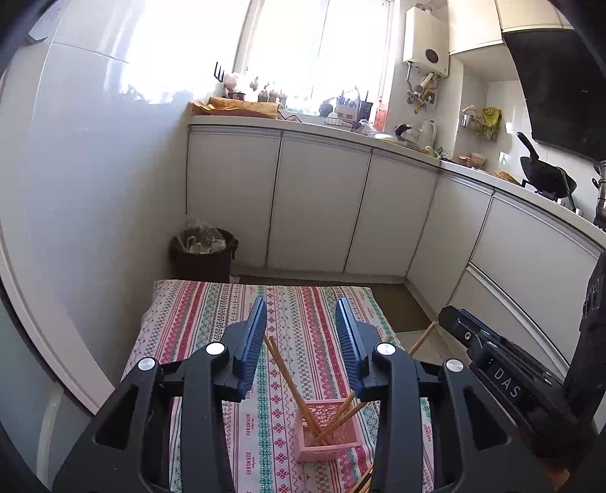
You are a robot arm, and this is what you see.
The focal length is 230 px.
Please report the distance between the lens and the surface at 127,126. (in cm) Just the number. 38.7
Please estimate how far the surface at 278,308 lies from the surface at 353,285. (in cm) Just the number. 79.0
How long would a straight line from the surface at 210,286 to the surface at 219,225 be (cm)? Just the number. 50.7
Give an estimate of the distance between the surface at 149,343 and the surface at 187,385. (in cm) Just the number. 44.2
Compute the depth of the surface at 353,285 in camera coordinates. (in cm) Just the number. 126.8
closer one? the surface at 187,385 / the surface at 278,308 surface at 187,385
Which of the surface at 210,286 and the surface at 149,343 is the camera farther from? surface at 210,286
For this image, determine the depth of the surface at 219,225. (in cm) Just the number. 101.9
